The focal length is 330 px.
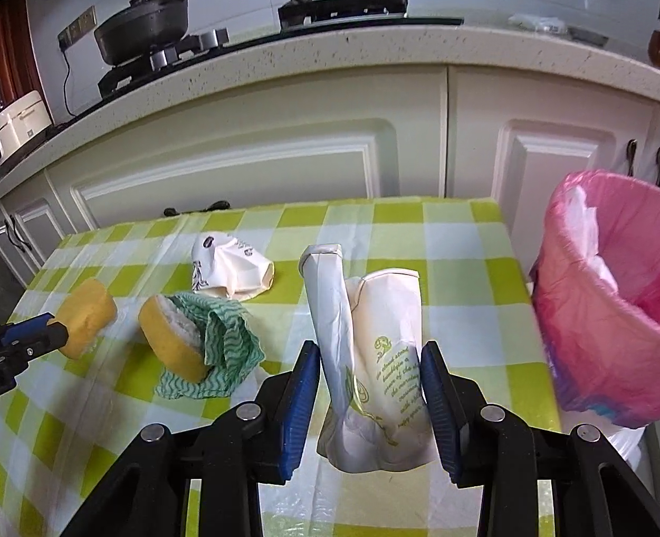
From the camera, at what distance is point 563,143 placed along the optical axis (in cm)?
30.5

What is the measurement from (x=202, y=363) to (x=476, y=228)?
289 mm

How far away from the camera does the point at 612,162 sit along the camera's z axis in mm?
293

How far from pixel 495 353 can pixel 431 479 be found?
0.345ft

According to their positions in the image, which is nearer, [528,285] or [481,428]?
[481,428]

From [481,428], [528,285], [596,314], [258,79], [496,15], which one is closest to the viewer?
[481,428]

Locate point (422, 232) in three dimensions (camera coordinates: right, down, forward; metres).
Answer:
(0.095, -0.037, 0.326)

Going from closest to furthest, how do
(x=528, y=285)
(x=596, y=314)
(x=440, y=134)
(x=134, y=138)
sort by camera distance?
(x=596, y=314) < (x=528, y=285) < (x=440, y=134) < (x=134, y=138)

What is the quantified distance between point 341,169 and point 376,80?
0.123m

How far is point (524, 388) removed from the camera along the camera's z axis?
7.38 inches

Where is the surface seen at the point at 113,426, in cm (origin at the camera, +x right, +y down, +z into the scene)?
(-19.9, 13.7, 21.9)

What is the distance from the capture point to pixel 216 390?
0.749 feet

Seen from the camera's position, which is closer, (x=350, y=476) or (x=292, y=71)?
(x=350, y=476)

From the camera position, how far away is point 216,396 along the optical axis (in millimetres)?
229

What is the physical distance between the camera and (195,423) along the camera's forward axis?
0.216 meters

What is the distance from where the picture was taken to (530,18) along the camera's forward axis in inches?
18.11

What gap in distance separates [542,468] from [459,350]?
170mm

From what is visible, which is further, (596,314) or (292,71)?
(292,71)

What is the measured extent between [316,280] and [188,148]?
379 millimetres

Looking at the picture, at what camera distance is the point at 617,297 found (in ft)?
0.468

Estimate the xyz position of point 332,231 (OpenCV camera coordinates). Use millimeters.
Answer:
(3, -41, 352)

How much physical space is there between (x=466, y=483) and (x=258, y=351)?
17.5 centimetres

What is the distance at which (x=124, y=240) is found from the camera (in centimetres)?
44.4
